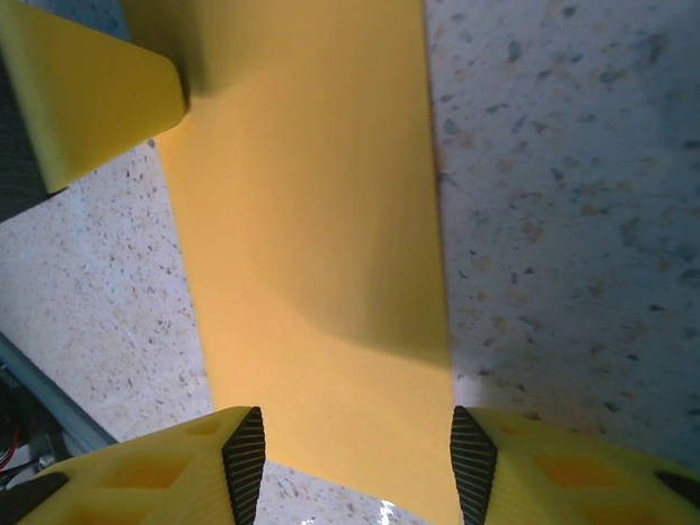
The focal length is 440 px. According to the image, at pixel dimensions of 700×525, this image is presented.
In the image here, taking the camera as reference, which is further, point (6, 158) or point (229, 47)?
point (229, 47)

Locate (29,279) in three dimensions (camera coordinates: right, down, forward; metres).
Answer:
(-0.205, 0.011, 0.276)

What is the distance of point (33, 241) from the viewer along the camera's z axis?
24.9 centimetres

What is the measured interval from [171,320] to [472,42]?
148 mm

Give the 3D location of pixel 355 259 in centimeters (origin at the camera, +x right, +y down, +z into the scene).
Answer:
(0.1, -0.1, 10.4)

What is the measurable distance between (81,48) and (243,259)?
0.065 meters

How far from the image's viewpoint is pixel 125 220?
171 millimetres

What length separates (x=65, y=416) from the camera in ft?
1.115

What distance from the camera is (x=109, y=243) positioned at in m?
0.186

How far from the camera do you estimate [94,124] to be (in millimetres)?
91

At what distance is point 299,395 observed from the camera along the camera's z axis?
135mm

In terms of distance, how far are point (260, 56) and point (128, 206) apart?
0.093 m

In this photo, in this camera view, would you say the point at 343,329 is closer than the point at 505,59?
No

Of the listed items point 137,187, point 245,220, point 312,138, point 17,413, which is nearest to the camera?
point 312,138

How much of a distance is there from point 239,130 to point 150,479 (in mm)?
83

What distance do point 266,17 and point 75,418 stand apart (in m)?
0.341

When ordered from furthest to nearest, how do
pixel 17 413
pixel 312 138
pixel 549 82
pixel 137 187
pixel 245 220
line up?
pixel 17 413, pixel 137 187, pixel 245 220, pixel 312 138, pixel 549 82

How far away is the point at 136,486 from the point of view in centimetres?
6.9

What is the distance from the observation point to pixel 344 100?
9.2cm

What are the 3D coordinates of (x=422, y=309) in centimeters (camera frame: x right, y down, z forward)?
(1.6, 1.0, 9.6)

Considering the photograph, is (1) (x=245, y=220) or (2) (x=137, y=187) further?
(2) (x=137, y=187)

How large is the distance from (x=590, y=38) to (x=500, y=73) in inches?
0.54

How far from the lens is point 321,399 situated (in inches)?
5.08
